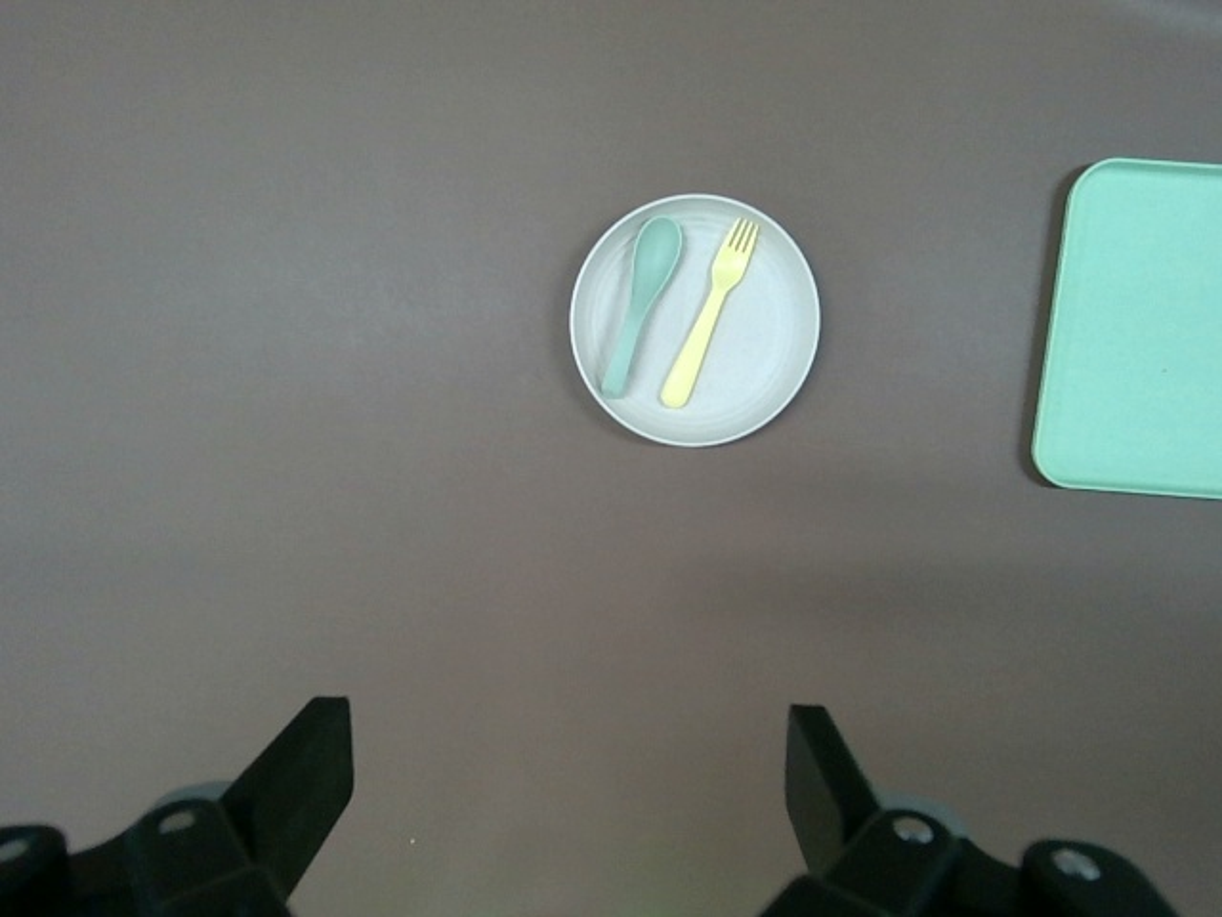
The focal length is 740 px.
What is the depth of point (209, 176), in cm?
60.4
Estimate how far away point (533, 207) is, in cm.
60.4
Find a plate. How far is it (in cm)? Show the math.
Position in the image: (766, 339)
Opposite edges: (569, 320), (820, 320)
Apparent size = 820 - 569 = 251 px
Physical size ~ 20.4 cm
Depth = focal length * physical size / apparent size = 740 * 20.4 / 251 = 60.1 cm
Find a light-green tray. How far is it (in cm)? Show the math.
Position in the image: (1131, 386)
Opposite edges: (1127, 159), (1127, 491)
Apparent size = 491 - 159 = 332 px
Physical size ~ 26.9 cm
Depth = focal length * physical size / apparent size = 740 * 26.9 / 332 = 60.0 cm
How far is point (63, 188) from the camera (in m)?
0.606
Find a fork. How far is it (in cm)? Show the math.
Position in the image: (732, 258)
Opposite edges: (667, 406), (749, 220)
Apparent size = sqrt((749 - 667)**2 + (406 - 220)**2) = 203 px
Physical size ~ 16.3 cm
Depth = focal length * physical size / apparent size = 740 * 16.3 / 203 = 59.4 cm
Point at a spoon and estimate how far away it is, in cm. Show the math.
Position in the image: (659, 243)
Opposite edges: (608, 397), (667, 219)
Apparent size = sqrt((667 - 608)**2 + (397 - 219)**2) = 188 px
Physical size ~ 15.0 cm
Depth = focal length * physical size / apparent size = 740 * 15.0 / 188 = 59.0 cm
